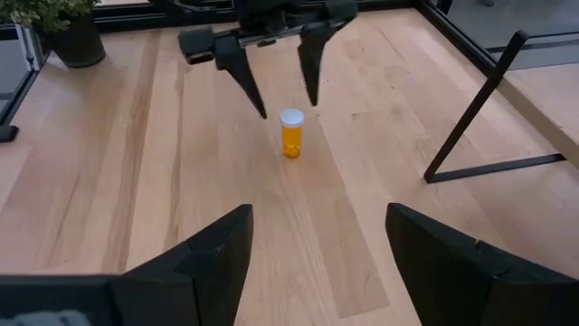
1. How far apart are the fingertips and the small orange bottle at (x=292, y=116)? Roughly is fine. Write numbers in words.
nine inches
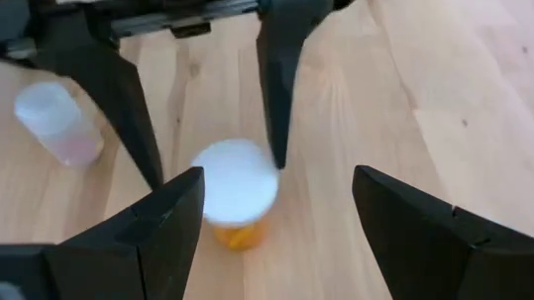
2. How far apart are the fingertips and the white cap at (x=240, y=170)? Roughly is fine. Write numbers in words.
two inches
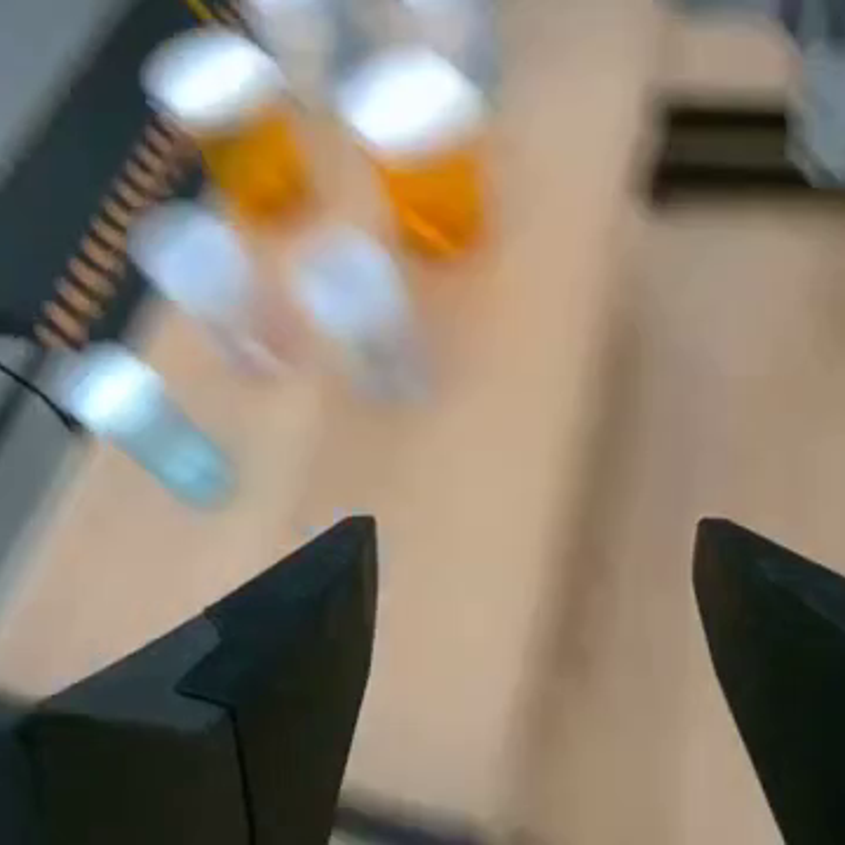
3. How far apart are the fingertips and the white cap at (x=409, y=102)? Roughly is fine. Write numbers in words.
eight inches
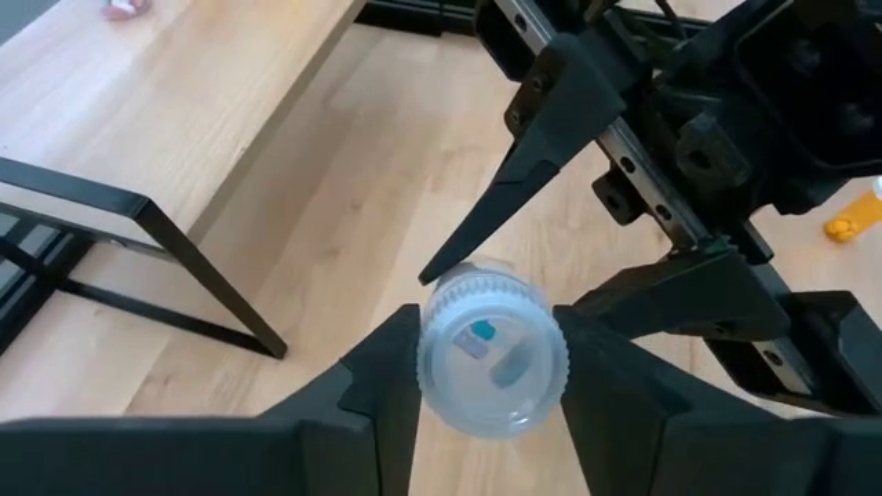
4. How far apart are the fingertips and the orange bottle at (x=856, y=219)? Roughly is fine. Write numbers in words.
sixteen inches
